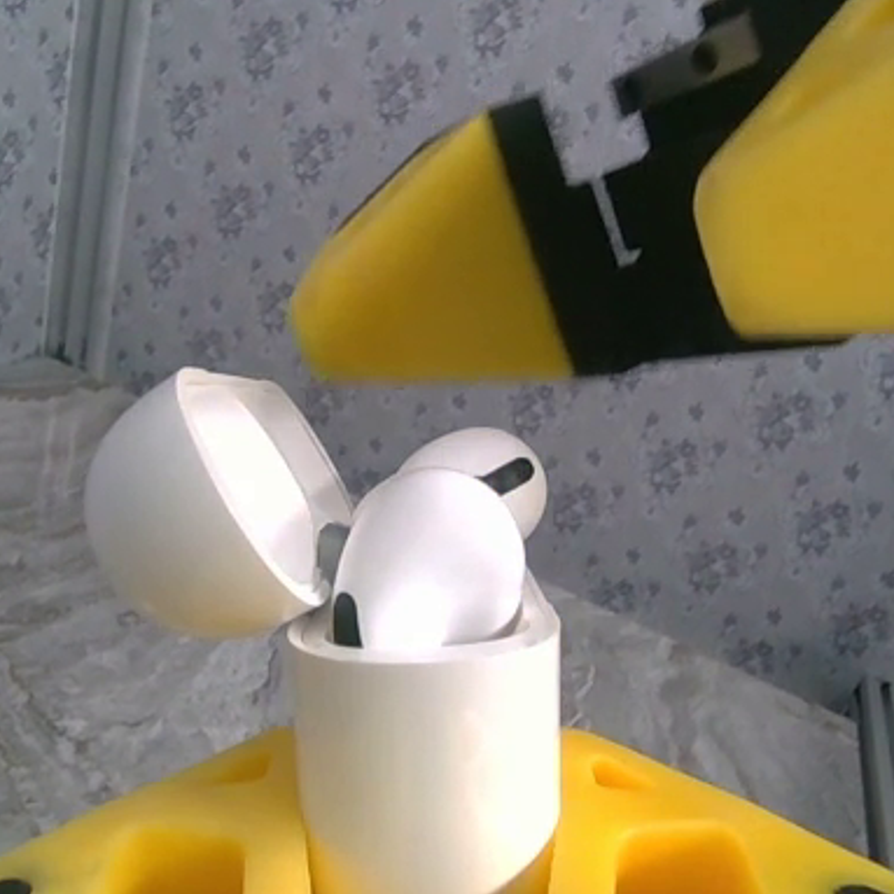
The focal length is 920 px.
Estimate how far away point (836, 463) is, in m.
0.654
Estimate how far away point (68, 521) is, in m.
0.597
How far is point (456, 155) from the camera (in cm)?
17.7
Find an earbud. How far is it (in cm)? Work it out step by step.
Position in the image: (432, 568)
Edge pixels: (341, 549), (524, 575)
Apparent size = sqrt((524 - 341)**2 + (575 - 549)**2) = 185 px
Actual size ~ 1.4 cm
Distance from the camera = focal length * actual size / apparent size = 920 * 1.4 / 185 = 7.0 cm
